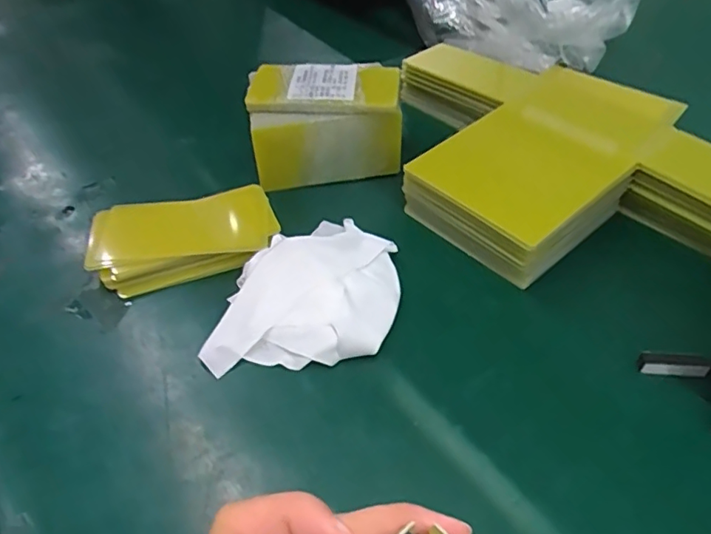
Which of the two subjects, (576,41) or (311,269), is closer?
(311,269)

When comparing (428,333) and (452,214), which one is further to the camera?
(452,214)

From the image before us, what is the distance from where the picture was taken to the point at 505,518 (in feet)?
0.992

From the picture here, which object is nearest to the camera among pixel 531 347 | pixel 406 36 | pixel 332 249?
pixel 531 347

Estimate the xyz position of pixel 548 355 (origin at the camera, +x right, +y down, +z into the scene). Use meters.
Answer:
(0.139, 0.063, 0.384)

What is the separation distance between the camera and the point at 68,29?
757 millimetres

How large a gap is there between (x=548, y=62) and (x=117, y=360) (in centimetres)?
57.4

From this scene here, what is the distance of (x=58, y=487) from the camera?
0.315 metres

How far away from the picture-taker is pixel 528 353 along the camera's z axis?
384 millimetres

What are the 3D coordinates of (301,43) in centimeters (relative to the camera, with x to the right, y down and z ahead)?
(-7.6, -31.4, 75.3)

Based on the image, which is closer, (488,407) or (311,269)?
(488,407)

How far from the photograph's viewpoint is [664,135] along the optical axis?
483 millimetres

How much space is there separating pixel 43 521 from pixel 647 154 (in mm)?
528

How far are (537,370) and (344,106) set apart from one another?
271 millimetres

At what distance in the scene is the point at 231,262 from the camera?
1.457ft

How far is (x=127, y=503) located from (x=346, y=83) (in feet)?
1.218

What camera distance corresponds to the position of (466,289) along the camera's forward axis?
1.412ft

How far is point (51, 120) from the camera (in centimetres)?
64.9

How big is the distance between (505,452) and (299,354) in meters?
0.149

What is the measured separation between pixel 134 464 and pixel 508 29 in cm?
62.2

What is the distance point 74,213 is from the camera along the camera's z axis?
1.608ft

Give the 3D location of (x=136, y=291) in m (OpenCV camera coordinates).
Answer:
(-0.174, 0.019, 0.424)

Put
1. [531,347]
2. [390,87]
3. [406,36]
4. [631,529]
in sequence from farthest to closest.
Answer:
[406,36]
[390,87]
[531,347]
[631,529]
